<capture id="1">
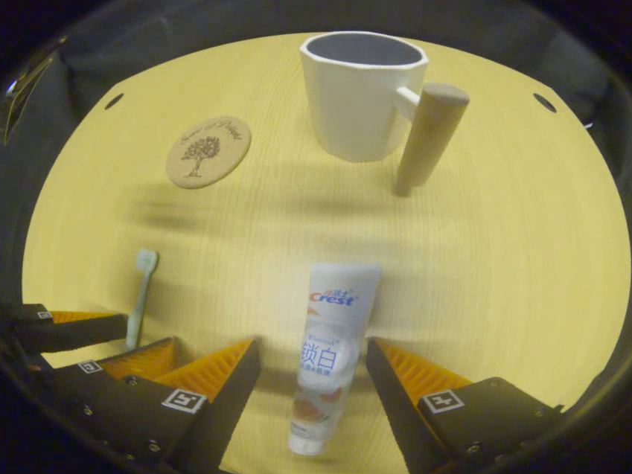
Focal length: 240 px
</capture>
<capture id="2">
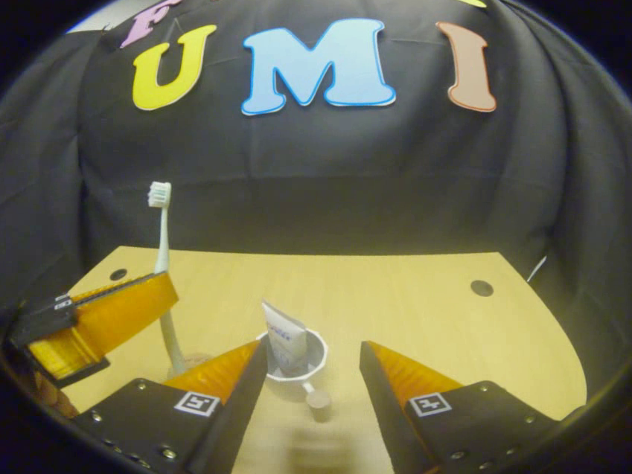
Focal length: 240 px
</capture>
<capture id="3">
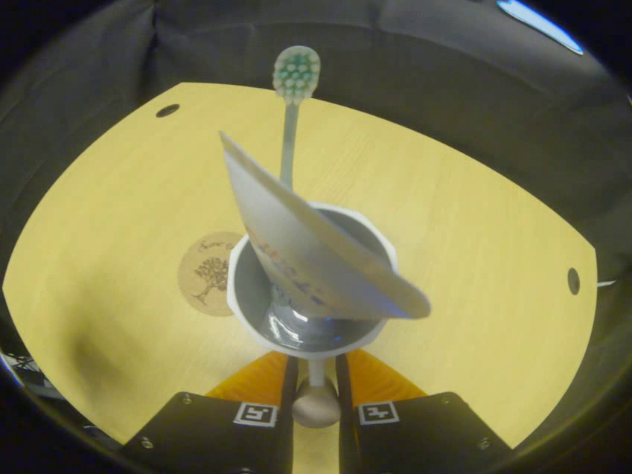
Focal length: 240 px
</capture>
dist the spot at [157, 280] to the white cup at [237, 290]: 0.18 m
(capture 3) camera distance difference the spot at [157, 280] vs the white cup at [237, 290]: 0.11 m
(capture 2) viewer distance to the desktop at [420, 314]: 0.35 m
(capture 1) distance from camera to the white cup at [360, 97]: 0.11 m
